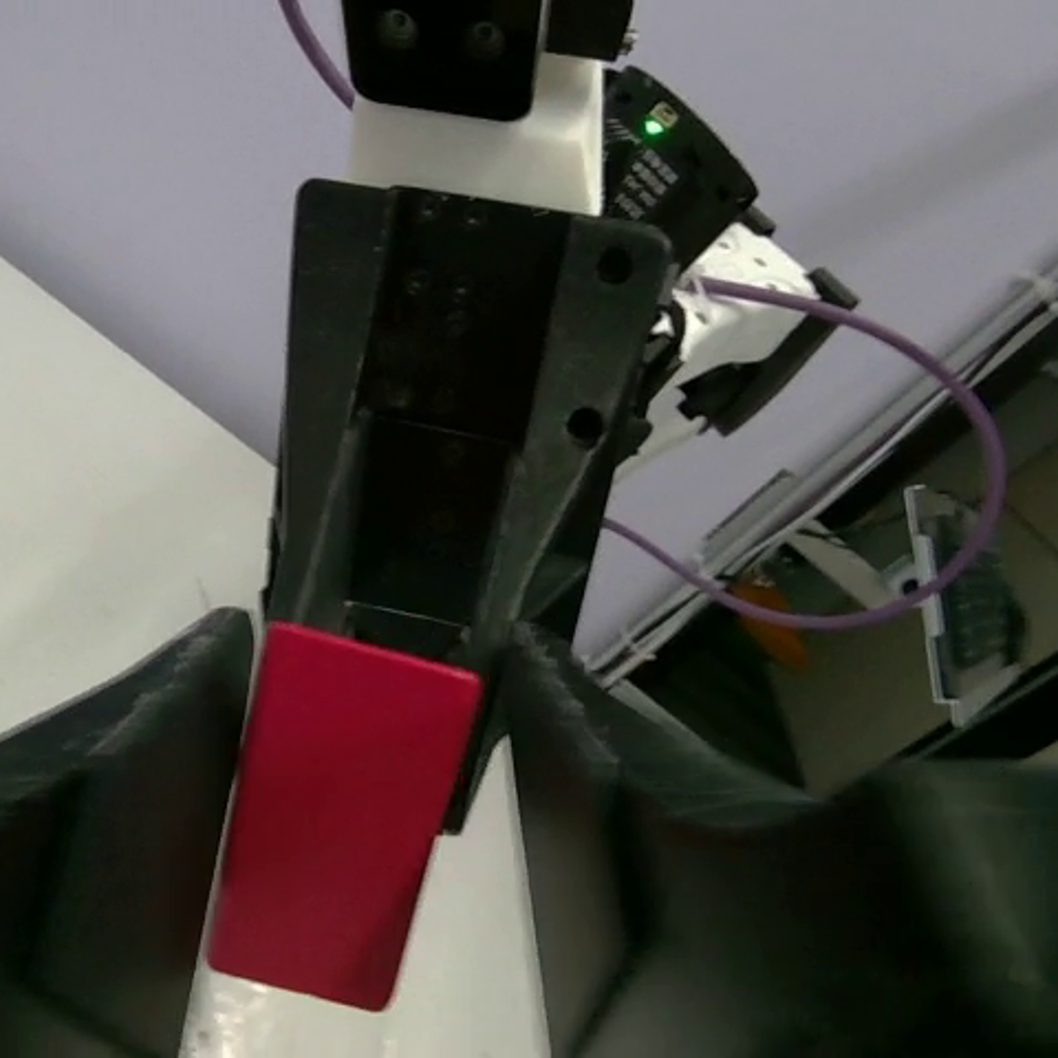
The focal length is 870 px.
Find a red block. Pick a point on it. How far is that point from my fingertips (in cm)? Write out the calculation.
Where the fingertips would meet: pixel (372, 634), depth ≈ 14.9 cm
Red block: pixel (355, 732), depth ≈ 11.9 cm
Ahead = object depth - fingertip depth = 11.9 - 14.9 = -3.0 cm
Right of the fingertips ≈ -0.1 cm
Down from the fingertips ≈ 1.0 cm
Straight-line distance = √(ahead² + right² + down²) = √((-3.0)² + (-0.1)² + 1.0²) = 3.2 cm
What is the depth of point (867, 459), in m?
0.760
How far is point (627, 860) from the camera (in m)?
0.065
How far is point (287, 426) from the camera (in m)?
0.177
